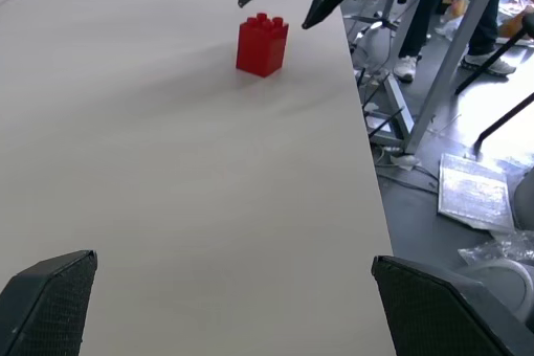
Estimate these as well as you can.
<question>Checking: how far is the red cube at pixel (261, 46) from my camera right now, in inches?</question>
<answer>13.6 inches</answer>
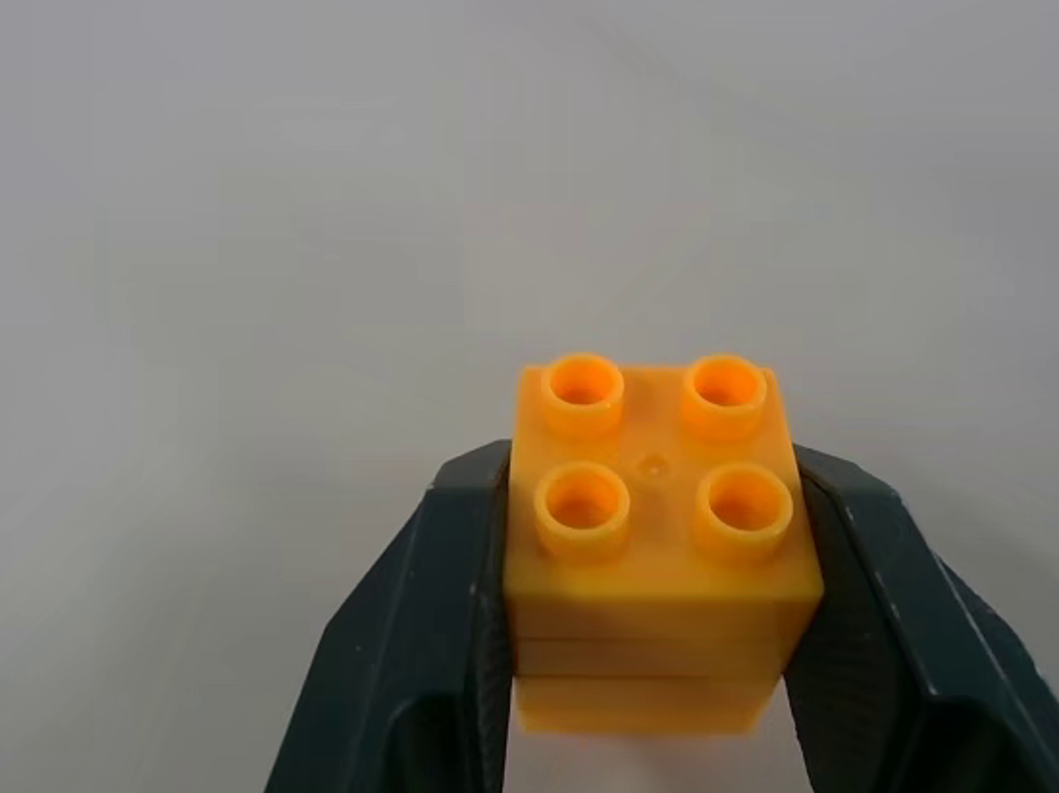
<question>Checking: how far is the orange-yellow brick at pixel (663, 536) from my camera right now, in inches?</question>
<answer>3.0 inches</answer>
